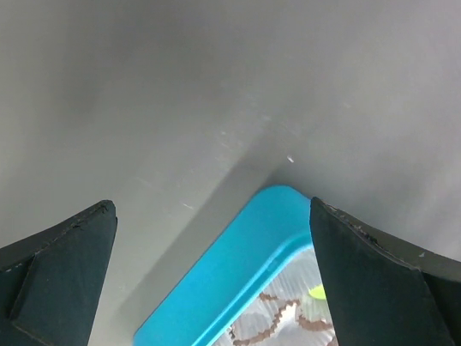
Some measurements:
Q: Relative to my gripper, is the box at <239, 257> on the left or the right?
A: Right.
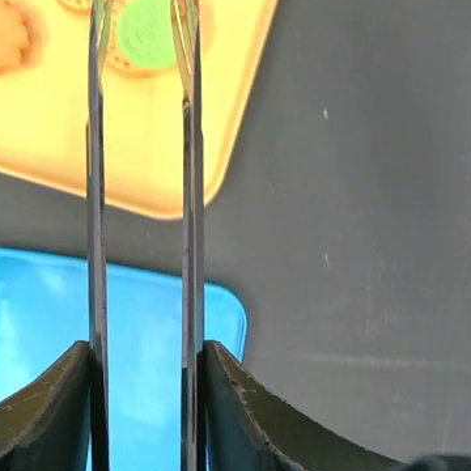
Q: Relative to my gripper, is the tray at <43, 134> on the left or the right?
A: Left.
